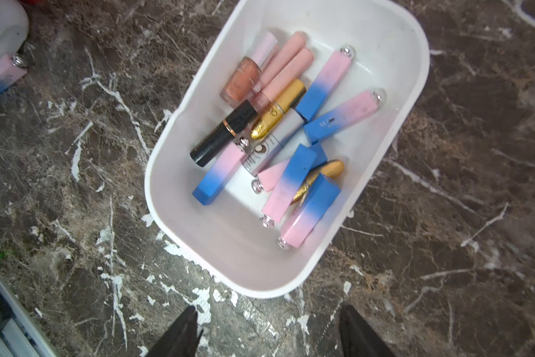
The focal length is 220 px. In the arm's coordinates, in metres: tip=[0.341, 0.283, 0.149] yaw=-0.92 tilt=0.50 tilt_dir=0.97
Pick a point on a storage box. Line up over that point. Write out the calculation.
Storage box: at (215, 245)
Spot straight below the gripper: (288, 232)
Offset right in the picture ~ -0.069 m
Offset up in the picture ~ -0.011 m
Picture right, in the arm's axes = (cos(yaw), sin(yaw)) = (cos(-0.92), sin(-0.92)) = (0.606, -0.796)
Picture up, in the arm's axes = (-sin(yaw), cos(yaw)) = (0.796, 0.606)
Move = offset right * picture right + offset up * picture up = -0.069 * (0.606, -0.796) + (-0.011) * (0.796, 0.606) = (-0.051, 0.048) m
New position = tip + move = (0.341, 0.283) + (-0.051, 0.048) = (0.290, 0.331) m
Length of the move = sqrt((-0.051)**2 + 0.048**2) = 0.070 m
Lined up already (within 0.02 m)? 0.070 >= 0.02, so no
